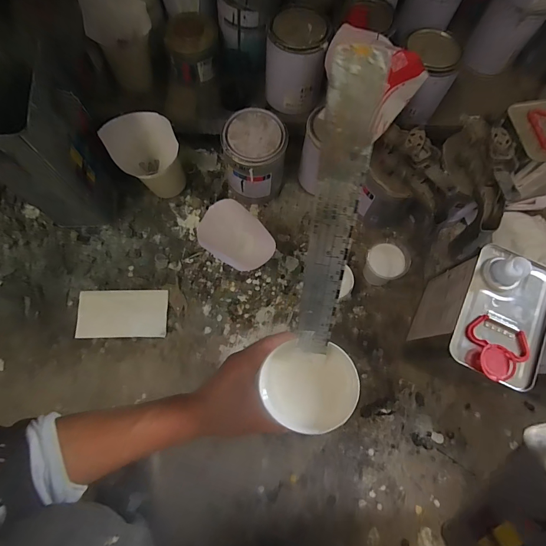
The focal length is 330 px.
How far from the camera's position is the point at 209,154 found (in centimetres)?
67.6

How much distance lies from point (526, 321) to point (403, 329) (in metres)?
0.182

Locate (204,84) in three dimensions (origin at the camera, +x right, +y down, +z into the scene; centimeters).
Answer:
(-13.0, -35.8, 62.9)

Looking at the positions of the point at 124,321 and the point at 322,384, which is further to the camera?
the point at 124,321

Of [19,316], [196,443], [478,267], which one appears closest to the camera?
[478,267]

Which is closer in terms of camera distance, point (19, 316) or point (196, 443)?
point (196, 443)

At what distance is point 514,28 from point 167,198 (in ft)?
2.349

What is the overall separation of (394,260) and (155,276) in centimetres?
41.6

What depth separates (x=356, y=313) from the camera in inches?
23.30

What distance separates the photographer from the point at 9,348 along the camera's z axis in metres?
0.555

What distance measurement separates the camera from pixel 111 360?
0.558m

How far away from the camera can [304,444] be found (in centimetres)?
53.3

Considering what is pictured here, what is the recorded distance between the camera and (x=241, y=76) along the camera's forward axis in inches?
25.02

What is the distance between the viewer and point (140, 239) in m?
0.620

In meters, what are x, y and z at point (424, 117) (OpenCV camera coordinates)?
(0.274, -0.281, 0.601)

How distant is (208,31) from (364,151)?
21.80 inches

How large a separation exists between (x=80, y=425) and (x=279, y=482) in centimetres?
33.4

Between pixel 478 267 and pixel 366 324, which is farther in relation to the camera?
pixel 366 324

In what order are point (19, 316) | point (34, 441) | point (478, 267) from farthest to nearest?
point (19, 316) → point (478, 267) → point (34, 441)

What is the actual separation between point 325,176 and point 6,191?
2.201 ft

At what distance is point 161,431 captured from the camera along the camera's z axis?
1.090 feet

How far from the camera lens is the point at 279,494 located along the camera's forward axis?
0.513m

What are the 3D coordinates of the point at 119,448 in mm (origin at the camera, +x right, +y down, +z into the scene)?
(-145, 165, 313)
